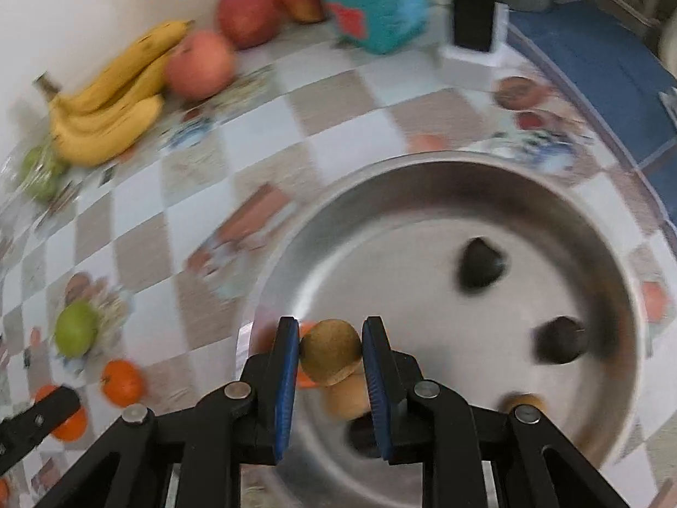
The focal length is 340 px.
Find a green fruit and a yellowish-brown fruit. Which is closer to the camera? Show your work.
Green fruit: pixel (76, 325), depth: about 22.3 cm
Yellowish-brown fruit: pixel (332, 344), depth: about 12.0 cm
Comparison: 12.0 < 22.3
Answer: yellowish-brown fruit
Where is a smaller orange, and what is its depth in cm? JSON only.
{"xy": [122, 387], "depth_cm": 19.2}
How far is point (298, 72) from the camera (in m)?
0.291
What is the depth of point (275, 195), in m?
0.244
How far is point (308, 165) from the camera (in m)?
0.246
